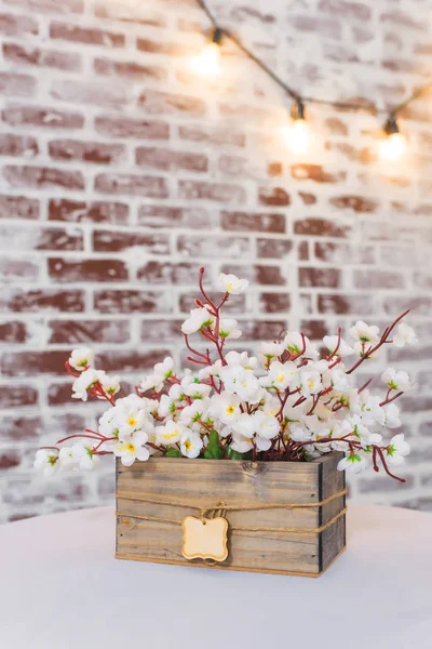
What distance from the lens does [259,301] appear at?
1.88 metres

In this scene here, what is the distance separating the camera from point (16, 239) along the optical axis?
164cm

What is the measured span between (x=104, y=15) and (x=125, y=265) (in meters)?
0.63

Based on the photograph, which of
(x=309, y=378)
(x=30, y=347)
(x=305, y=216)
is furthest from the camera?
(x=305, y=216)

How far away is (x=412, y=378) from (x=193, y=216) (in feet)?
2.66

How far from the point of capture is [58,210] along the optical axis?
168 cm

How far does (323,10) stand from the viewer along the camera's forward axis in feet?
6.56

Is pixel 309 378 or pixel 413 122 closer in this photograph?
pixel 309 378

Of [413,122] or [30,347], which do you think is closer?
[30,347]

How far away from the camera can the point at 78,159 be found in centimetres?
171

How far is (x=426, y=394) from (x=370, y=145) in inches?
29.6

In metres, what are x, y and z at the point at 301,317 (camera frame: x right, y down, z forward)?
(0.24, -0.02, 1.92)

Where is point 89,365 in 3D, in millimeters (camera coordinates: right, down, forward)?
(-177, 57, 973)

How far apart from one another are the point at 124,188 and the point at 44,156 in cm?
21

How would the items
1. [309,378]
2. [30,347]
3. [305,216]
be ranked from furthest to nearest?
[305,216]
[30,347]
[309,378]

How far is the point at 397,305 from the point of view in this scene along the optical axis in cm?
206

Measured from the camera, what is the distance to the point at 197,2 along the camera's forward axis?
183cm

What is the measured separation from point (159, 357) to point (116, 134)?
0.57 m

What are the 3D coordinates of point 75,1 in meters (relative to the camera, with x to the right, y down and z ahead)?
(-0.35, -0.79, 1.72)

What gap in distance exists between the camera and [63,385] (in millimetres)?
1665

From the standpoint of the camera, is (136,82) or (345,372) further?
(136,82)

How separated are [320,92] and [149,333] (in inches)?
33.8

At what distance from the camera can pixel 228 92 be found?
73.7 inches
